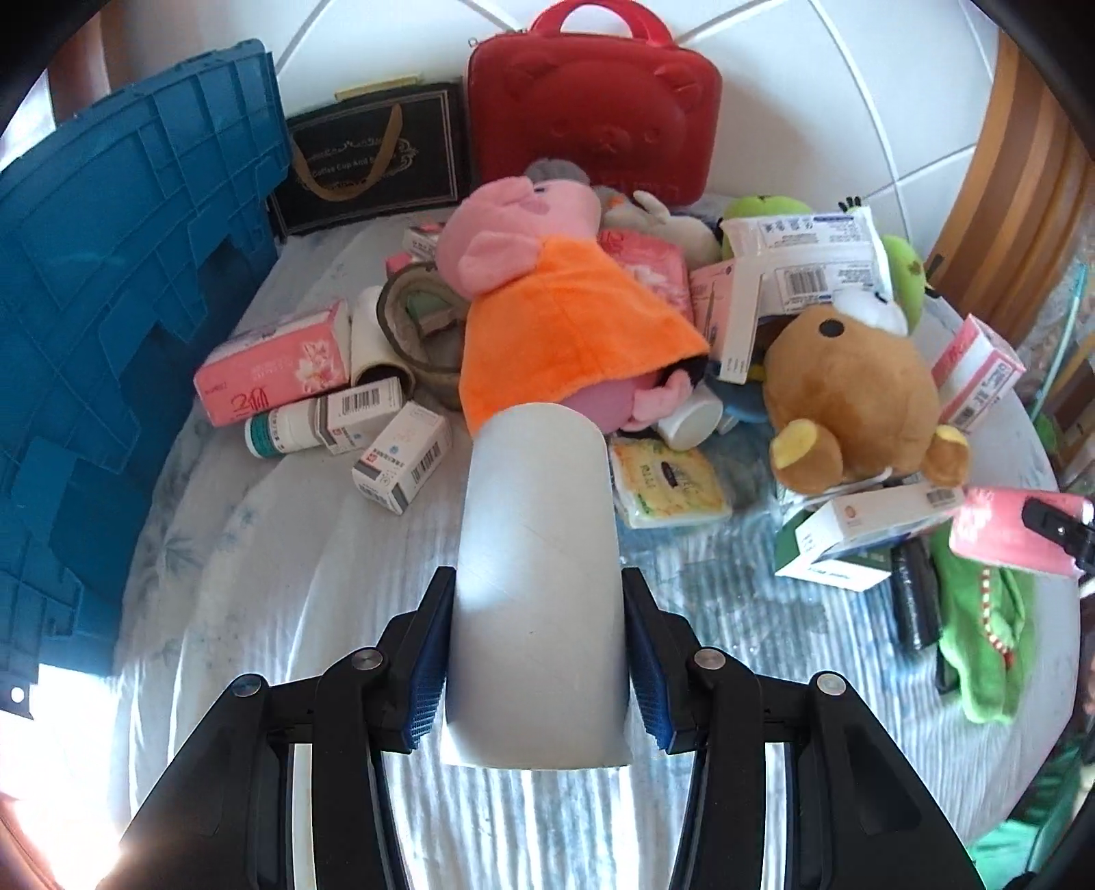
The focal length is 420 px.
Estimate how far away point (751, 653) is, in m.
0.200
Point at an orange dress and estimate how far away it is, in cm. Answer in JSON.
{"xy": [575, 322], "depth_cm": 18.4}
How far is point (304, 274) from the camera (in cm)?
38.8
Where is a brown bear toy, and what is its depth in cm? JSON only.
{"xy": [849, 391], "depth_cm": 16.2}
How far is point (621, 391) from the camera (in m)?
0.197
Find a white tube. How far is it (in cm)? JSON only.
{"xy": [538, 656], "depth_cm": 8.5}
